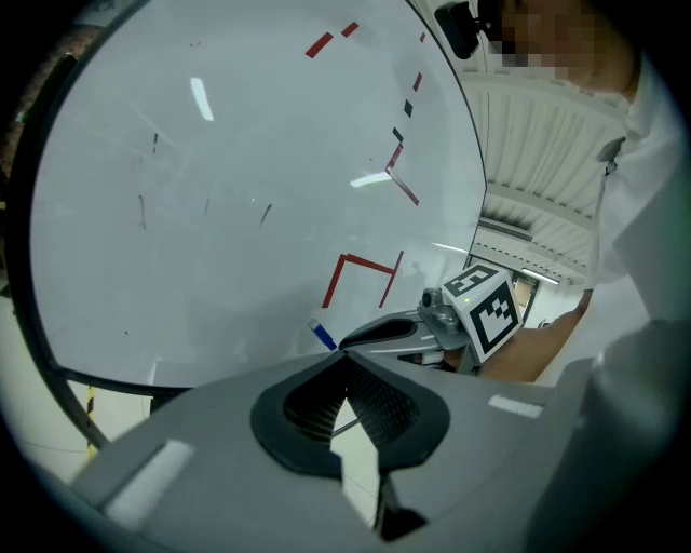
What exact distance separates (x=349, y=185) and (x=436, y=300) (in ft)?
0.576

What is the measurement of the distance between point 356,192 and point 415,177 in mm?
149

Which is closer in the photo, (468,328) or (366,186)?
(468,328)

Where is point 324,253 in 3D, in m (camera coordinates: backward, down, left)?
(-0.200, -0.026, 0.026)

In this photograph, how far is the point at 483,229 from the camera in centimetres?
307.9

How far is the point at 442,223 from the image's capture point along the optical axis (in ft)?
1.298

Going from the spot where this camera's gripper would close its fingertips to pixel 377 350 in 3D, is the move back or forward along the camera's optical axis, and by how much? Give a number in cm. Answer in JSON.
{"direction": "forward", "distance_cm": 4.2}

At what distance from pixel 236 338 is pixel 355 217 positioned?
8.29 inches

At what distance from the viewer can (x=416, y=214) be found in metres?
0.300

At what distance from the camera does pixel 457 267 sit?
25.55 inches

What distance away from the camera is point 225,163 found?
103mm

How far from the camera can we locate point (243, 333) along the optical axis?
16.3 centimetres

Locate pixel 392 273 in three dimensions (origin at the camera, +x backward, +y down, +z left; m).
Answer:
(-0.314, -0.001, -0.093)

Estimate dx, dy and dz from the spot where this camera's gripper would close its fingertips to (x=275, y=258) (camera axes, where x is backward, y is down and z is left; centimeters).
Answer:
(-5.3, -7.0, 8.1)

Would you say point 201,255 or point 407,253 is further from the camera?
point 407,253

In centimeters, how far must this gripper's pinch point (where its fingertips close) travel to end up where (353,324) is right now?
18.3

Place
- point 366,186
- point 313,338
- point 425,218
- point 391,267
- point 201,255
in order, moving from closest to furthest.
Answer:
point 201,255
point 366,186
point 313,338
point 391,267
point 425,218

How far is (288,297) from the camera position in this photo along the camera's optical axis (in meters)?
0.188

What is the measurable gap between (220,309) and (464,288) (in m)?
0.248

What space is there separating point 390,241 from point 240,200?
0.229 m

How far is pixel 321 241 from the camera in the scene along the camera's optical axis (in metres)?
0.191

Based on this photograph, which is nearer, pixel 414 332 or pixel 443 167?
pixel 414 332

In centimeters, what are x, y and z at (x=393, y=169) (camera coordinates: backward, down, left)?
(-22.2, -16.4, -7.5)

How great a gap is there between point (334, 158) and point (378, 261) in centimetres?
17.1

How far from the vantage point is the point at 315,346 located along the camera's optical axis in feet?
0.803

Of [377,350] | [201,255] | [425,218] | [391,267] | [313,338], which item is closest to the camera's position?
[201,255]

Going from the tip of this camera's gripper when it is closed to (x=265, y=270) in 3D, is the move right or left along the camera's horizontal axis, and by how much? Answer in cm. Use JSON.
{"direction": "left", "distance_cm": 9.2}
